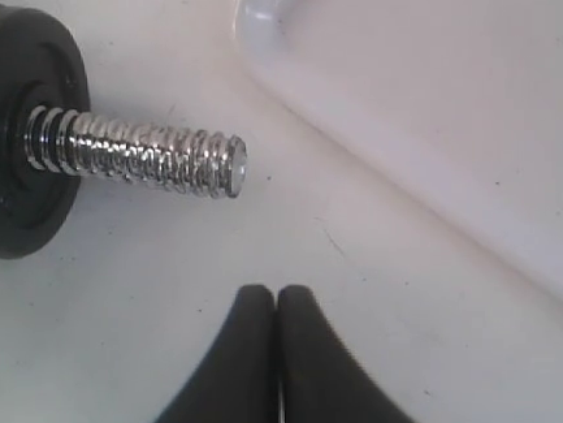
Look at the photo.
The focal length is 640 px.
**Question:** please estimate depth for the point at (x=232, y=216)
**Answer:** 249 mm.

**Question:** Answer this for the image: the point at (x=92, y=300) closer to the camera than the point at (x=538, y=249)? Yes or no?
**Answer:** No.

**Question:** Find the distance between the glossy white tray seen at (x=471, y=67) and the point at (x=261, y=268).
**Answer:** 106 mm.

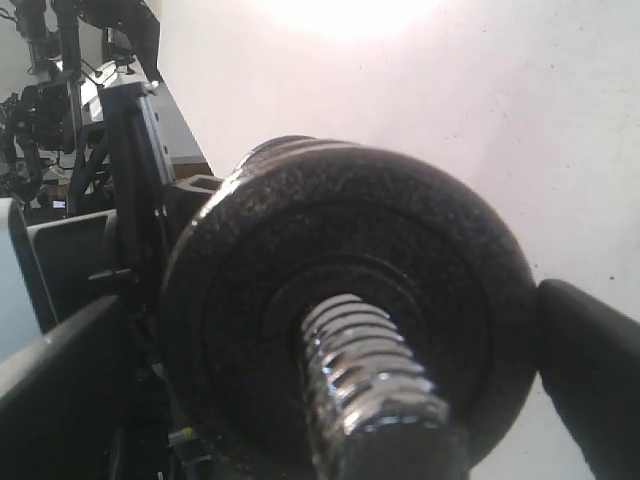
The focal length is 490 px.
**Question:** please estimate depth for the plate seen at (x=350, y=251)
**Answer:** 95 mm.

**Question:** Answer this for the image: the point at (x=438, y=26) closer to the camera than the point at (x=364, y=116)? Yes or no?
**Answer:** Yes.

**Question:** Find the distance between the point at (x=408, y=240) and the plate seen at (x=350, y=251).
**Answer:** 11 mm.

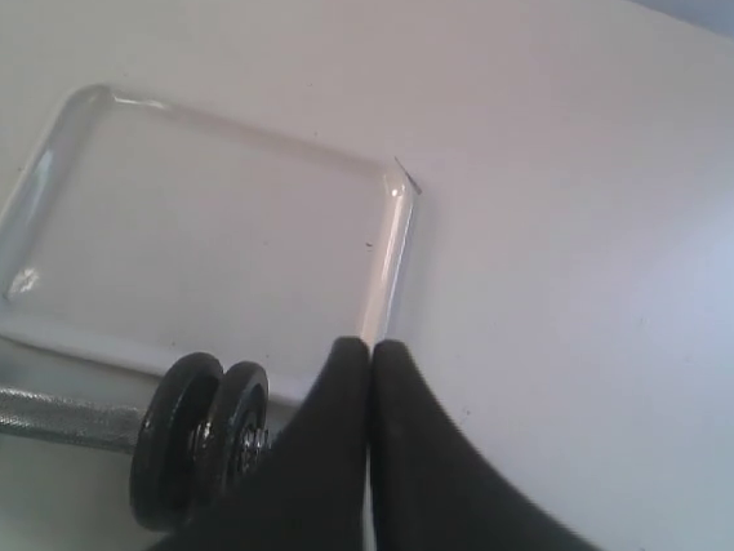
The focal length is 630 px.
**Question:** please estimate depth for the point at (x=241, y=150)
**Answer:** 532 mm.

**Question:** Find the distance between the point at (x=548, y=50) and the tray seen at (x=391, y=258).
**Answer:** 292 mm.

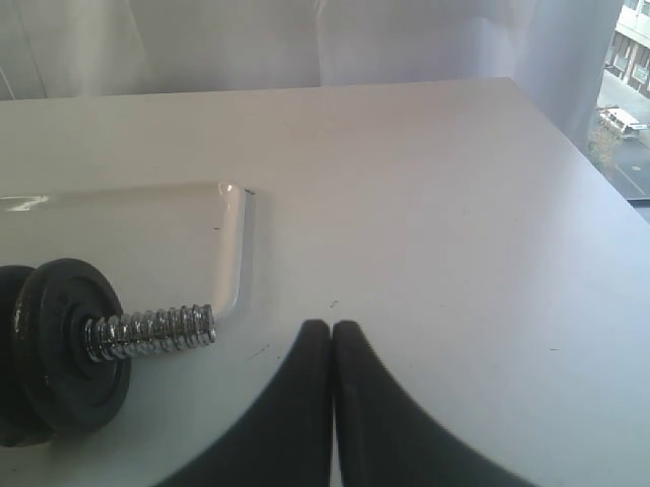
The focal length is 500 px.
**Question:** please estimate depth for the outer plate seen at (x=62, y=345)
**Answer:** 236 mm.

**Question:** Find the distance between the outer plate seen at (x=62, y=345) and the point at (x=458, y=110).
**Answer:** 584 mm.

